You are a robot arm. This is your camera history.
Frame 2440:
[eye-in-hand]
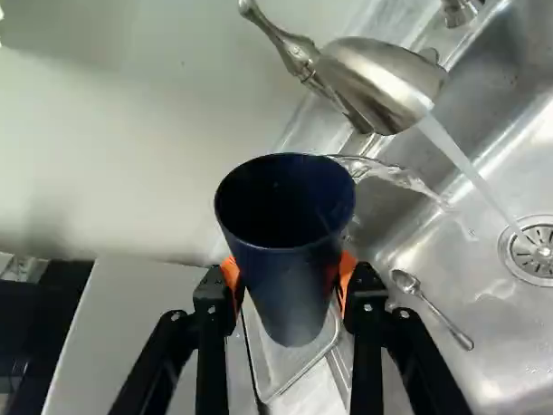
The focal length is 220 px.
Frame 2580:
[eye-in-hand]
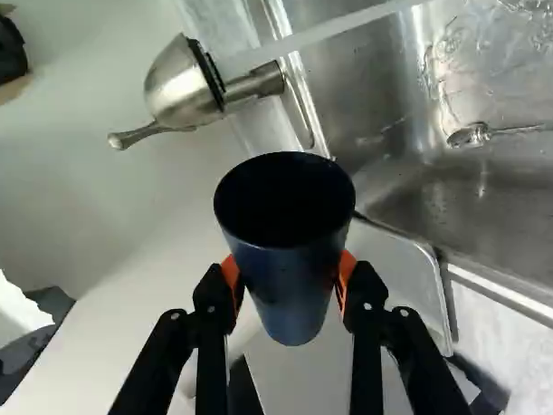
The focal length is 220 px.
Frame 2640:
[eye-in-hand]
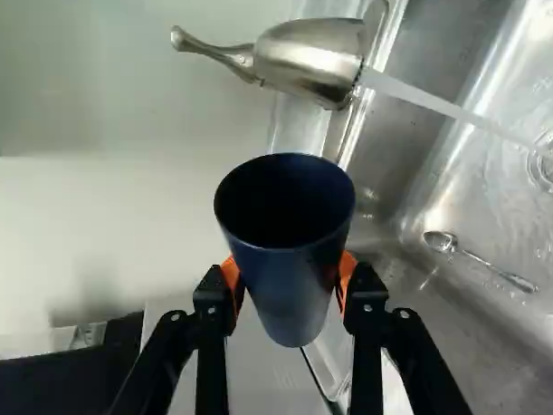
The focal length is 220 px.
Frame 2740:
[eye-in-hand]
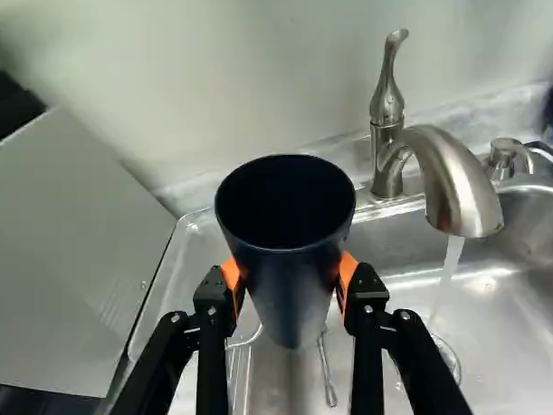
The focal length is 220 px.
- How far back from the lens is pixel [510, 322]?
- 0.367 m.
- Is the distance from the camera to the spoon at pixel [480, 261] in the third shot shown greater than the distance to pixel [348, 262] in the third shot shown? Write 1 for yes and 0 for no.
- 1
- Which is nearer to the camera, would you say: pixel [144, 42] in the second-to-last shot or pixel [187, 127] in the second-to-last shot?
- Pixel [144, 42] in the second-to-last shot.
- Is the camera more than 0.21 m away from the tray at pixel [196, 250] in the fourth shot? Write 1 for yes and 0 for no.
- 1
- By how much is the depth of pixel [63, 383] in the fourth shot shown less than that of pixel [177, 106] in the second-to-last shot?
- 0.123 m.
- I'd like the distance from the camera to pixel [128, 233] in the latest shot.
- 0.414 m.
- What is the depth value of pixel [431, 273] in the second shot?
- 0.275 m.
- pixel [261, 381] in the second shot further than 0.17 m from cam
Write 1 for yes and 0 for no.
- 1
